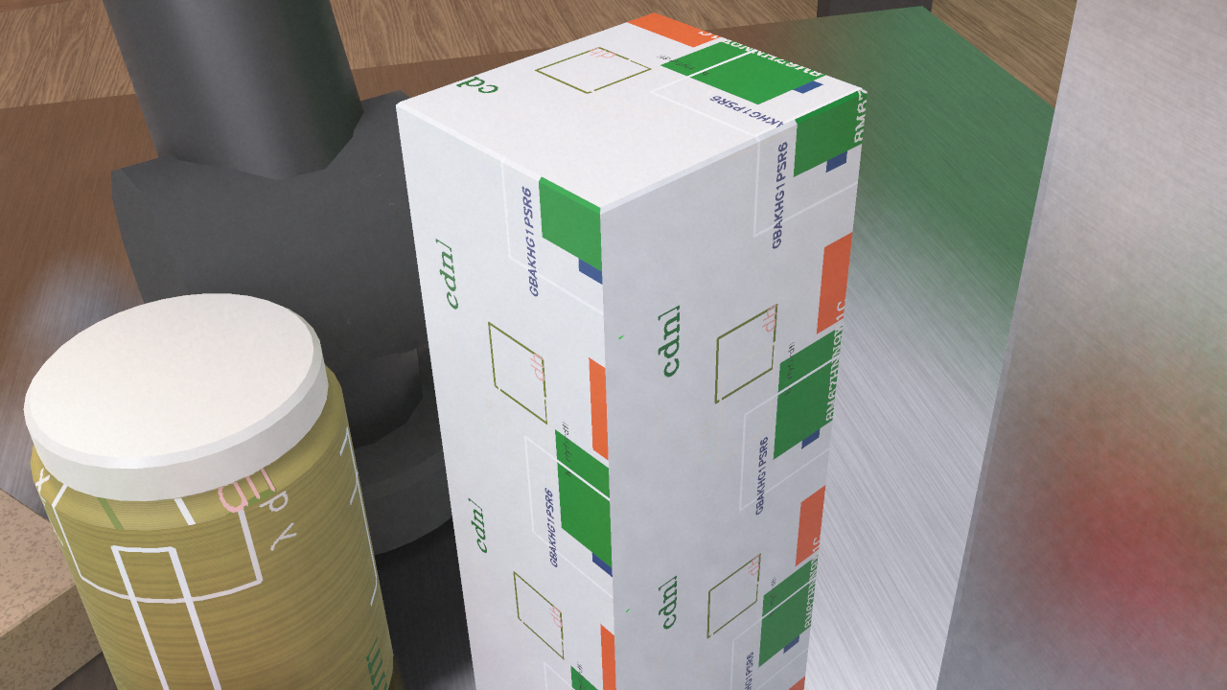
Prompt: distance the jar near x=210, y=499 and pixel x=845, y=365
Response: 12.7 inches

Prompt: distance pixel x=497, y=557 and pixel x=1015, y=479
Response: 6.1 inches

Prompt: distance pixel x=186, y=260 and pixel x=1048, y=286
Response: 11.3 inches

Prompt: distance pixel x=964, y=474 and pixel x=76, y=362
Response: 13.2 inches

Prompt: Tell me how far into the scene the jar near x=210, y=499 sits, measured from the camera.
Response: 12.3 inches

